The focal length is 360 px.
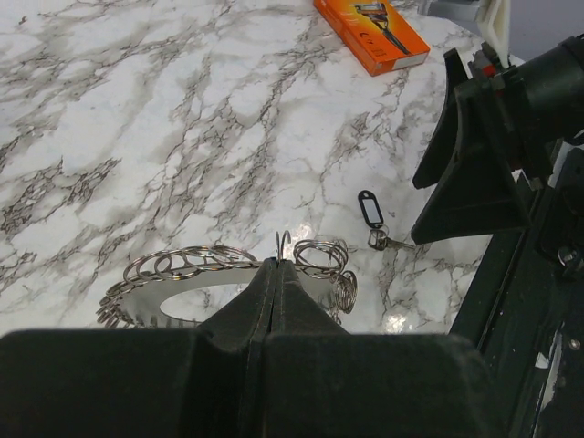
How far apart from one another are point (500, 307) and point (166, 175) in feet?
1.235

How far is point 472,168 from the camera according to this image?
0.739ft

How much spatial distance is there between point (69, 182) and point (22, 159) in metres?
0.057

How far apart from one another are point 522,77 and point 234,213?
0.871 feet

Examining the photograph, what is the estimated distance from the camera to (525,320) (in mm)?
365

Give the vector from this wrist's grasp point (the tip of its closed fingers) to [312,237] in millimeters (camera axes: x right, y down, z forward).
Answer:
(25, -4, 221)

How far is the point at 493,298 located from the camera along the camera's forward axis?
372mm

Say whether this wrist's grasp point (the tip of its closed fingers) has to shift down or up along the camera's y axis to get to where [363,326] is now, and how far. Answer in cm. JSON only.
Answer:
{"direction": "down", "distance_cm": 7.8}

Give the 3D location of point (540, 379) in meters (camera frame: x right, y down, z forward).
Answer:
(0.235, 0.149, 0.338)

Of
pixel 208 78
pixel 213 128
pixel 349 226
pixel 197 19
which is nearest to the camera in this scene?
pixel 349 226

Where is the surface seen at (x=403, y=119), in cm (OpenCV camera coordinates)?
(14.5, -13.7, 47.3)

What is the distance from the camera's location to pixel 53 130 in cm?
38.1

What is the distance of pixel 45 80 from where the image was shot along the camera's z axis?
0.410m

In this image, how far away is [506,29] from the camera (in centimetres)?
21.5

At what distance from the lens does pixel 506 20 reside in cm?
21.3

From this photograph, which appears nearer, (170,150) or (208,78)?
(170,150)

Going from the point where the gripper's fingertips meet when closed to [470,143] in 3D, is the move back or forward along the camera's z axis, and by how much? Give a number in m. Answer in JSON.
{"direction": "forward", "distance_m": 0.065}

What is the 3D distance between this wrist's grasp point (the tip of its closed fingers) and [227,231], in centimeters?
21.9

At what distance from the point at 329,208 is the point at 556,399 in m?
0.280

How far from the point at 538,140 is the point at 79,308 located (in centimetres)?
37.0

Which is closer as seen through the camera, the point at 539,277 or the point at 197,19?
the point at 539,277

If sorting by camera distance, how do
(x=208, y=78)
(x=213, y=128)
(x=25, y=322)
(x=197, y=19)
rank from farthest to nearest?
1. (x=197, y=19)
2. (x=208, y=78)
3. (x=213, y=128)
4. (x=25, y=322)

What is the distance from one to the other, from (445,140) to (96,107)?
376 mm

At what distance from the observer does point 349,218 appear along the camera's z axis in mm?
388

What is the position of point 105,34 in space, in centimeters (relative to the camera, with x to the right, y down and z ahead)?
(-24.7, -24.7, 46.1)

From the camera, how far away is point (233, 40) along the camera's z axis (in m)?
0.494
